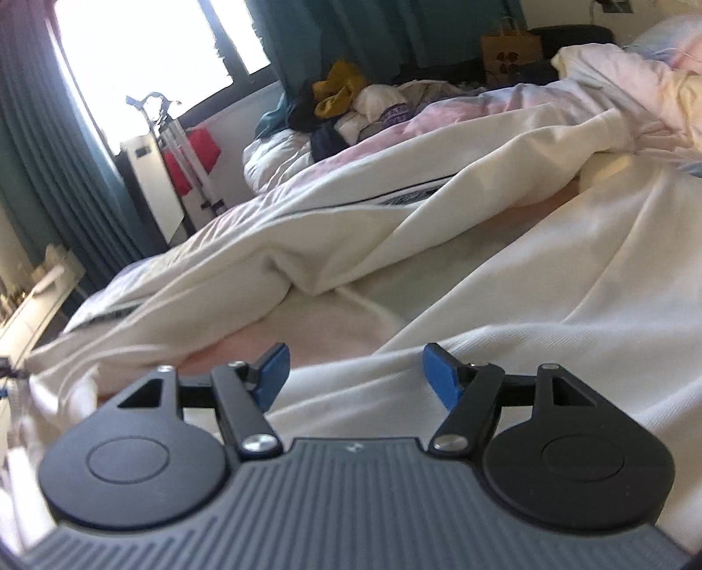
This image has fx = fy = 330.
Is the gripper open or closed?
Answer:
The gripper is open, with a gap between its fingers.
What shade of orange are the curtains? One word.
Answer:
Teal
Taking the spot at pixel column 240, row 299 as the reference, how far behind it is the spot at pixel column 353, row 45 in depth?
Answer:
92.0 cm.
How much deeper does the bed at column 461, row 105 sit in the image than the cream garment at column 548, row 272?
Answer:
28.9 cm.
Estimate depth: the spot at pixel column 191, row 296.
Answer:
27.9 cm.
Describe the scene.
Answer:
A black gripper with blue fingertips faces a bed where a large off-white garment or cloth with a dark stripe lies spread over pastel bedding. A pile of clothes, including something mustard yellow, sits farther back. Behind the bed are a bright window, long curtains and a metal-framed item with something red hanging by it.
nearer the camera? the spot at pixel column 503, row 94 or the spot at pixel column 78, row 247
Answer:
The spot at pixel column 503, row 94.
